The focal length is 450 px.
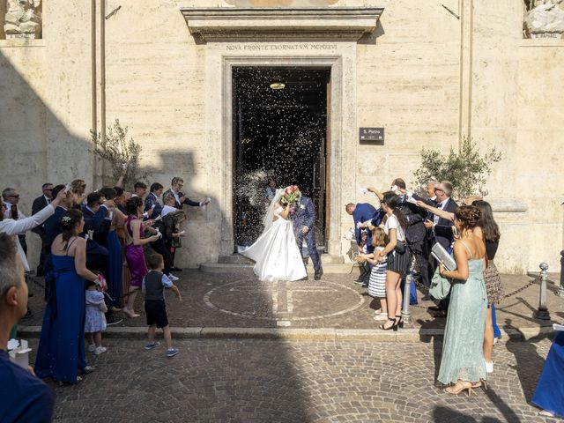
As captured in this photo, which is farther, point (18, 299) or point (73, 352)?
point (73, 352)

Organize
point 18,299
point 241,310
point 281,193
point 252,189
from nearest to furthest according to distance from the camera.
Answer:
point 18,299
point 241,310
point 281,193
point 252,189

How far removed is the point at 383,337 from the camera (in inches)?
239

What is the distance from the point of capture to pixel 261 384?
4715mm

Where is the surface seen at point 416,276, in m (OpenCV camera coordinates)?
(2.68, 1.29, 8.99)

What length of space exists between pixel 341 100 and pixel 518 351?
668 centimetres

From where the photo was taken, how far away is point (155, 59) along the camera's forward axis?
10570mm

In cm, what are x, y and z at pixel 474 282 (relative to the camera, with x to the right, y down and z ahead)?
(194, 71, 454)

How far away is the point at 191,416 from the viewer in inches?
161

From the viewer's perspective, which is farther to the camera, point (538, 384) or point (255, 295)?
point (255, 295)

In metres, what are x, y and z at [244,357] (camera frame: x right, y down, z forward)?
(-0.45, 1.77, 5.46)

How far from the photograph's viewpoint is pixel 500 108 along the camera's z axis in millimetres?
10172

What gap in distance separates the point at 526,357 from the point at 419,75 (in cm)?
699

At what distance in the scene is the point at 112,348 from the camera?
576 cm

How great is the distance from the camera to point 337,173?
34.7ft

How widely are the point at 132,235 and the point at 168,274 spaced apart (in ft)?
8.37

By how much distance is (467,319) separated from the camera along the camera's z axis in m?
4.51

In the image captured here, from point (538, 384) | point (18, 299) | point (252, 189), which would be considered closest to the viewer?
point (18, 299)

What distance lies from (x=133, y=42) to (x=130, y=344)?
24.6ft

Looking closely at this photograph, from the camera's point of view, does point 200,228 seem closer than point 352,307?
No

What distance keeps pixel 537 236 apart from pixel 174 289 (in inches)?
353

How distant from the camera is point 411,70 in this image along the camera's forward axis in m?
10.5

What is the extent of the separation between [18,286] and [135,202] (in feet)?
18.3
